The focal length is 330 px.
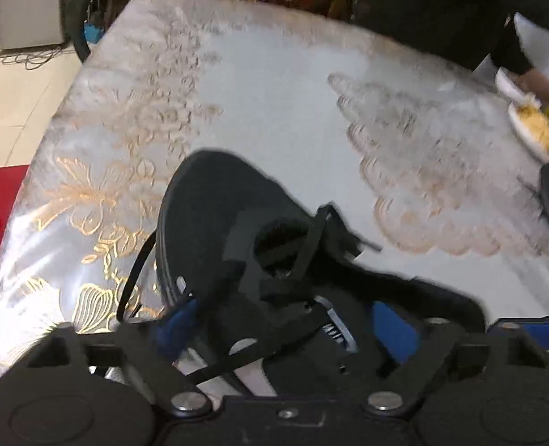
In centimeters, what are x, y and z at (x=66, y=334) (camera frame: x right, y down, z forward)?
(-6.2, 3.3, 8.1)

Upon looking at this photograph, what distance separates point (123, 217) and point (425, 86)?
55.2 centimetres

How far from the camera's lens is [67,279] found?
0.200 m

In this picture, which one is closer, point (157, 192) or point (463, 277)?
point (157, 192)

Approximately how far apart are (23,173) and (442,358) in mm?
789

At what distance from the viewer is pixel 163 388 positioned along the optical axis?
0.209 feet

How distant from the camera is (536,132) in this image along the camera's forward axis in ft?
1.740

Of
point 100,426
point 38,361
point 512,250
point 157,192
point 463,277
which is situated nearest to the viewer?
point 100,426

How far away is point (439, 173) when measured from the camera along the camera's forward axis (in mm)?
385

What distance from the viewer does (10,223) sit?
0.205 m

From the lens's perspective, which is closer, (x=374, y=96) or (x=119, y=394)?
(x=119, y=394)

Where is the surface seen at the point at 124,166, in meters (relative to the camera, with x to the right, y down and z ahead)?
(-0.130, -0.049, 0.266)

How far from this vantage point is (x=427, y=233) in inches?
12.55

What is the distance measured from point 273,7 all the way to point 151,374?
674 millimetres

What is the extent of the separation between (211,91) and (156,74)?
72 mm

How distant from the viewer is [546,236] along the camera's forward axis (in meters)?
0.397

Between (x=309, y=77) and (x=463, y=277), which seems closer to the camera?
(x=463, y=277)

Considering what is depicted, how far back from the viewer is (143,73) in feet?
1.129

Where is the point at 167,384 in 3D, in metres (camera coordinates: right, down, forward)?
(-0.024, 0.036, 0.065)

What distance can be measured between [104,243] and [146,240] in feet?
0.108

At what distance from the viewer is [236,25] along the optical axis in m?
0.470

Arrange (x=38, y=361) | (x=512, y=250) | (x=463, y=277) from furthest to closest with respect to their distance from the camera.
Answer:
(x=512, y=250) > (x=463, y=277) > (x=38, y=361)

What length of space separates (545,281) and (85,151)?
0.564m
